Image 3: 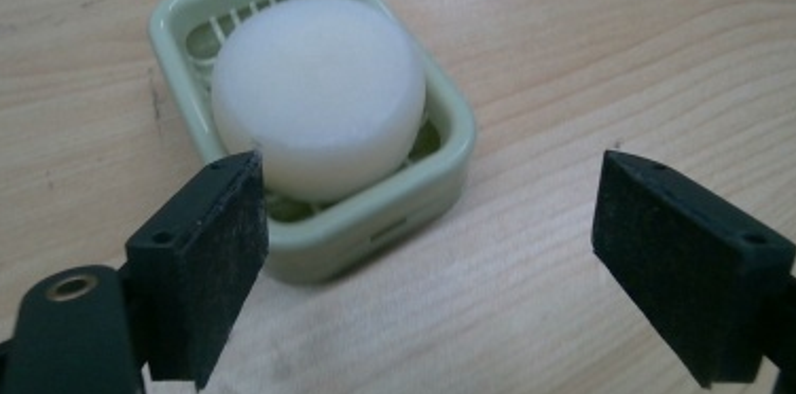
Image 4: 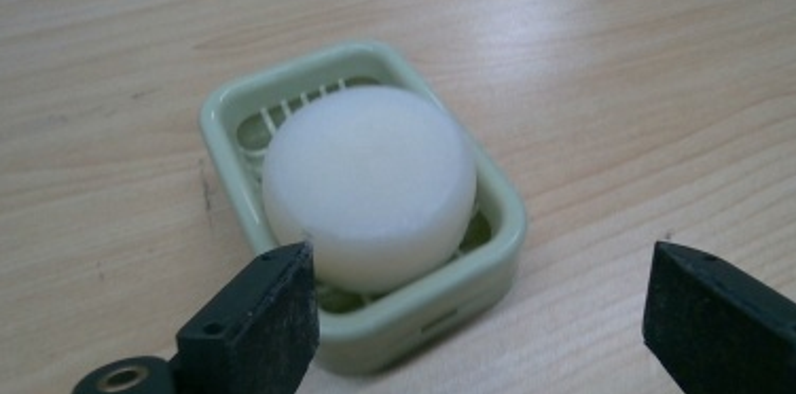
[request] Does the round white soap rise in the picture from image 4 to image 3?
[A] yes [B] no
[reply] [A]
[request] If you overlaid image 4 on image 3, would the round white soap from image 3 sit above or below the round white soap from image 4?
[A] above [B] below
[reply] [A]
